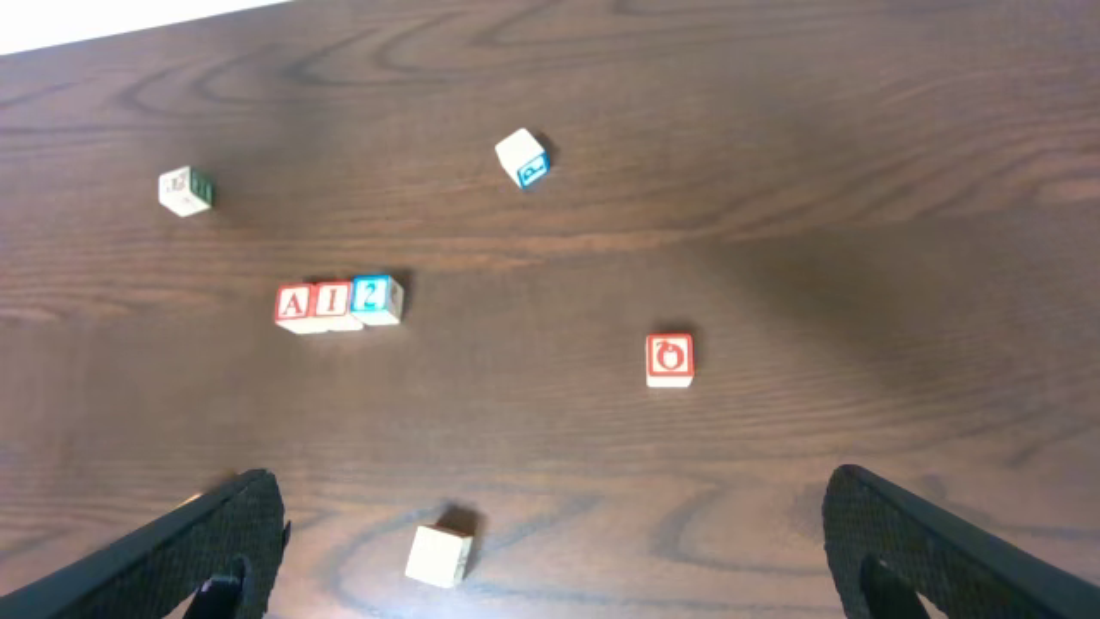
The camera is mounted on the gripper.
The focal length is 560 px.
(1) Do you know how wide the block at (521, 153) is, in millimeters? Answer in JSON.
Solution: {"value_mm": 35}
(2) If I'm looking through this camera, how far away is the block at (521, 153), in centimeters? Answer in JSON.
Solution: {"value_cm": 45.1}
